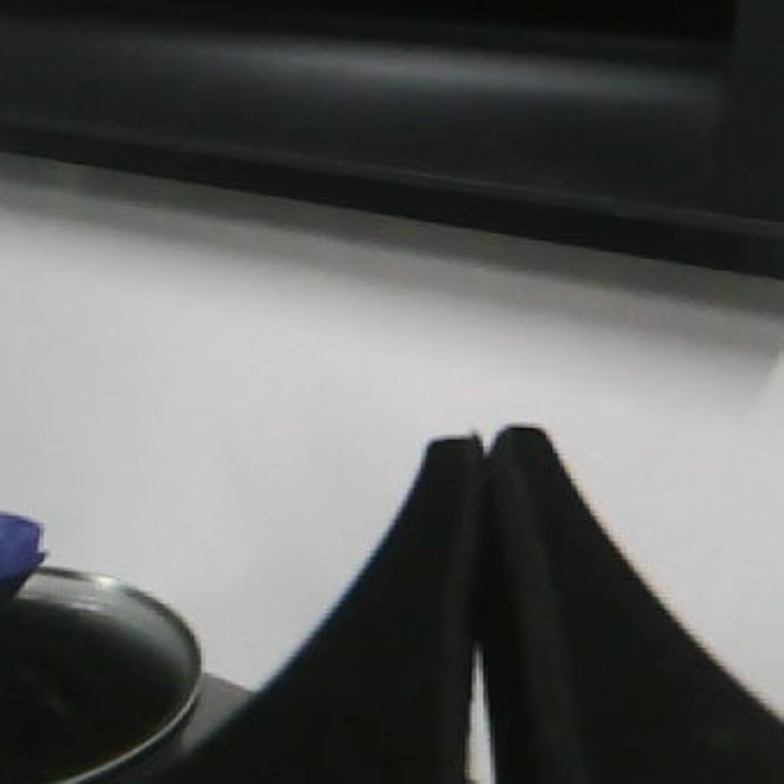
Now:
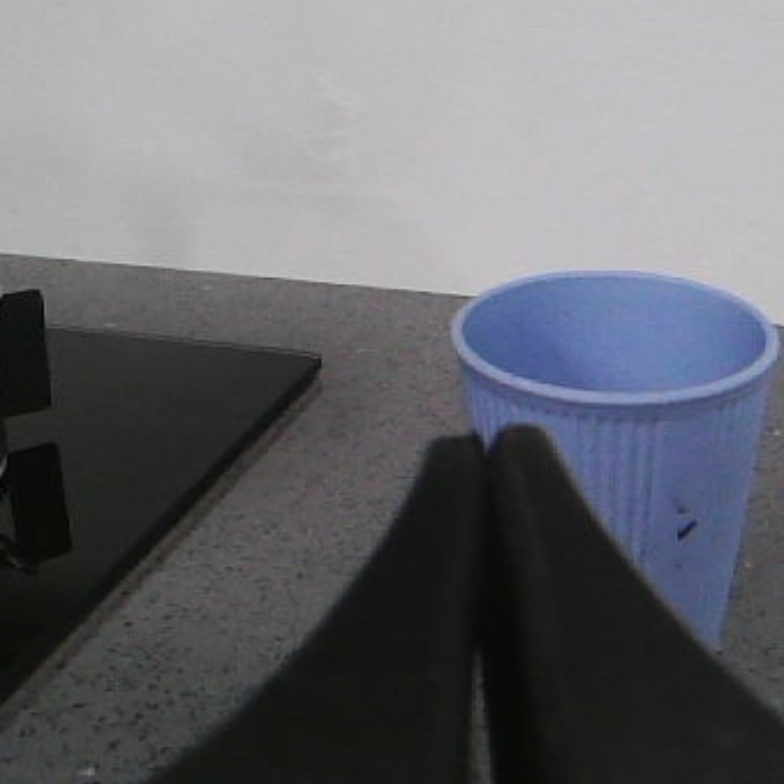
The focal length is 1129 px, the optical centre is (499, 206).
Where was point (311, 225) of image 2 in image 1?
hidden
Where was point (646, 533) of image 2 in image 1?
out of view
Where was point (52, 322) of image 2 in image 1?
out of view
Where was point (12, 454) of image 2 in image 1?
out of view
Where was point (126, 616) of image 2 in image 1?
out of view
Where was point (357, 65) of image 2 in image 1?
hidden
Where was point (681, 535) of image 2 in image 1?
out of view
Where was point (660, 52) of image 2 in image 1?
out of view
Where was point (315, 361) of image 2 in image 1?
out of view
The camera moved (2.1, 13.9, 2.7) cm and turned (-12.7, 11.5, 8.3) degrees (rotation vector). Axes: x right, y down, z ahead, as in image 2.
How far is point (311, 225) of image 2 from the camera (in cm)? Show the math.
Match in image 1: hidden, so can't triangulate
Depth: about 61.4 cm
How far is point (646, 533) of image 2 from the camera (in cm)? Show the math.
Match in image 1: out of view, so can't triangulate
Depth: about 26.1 cm
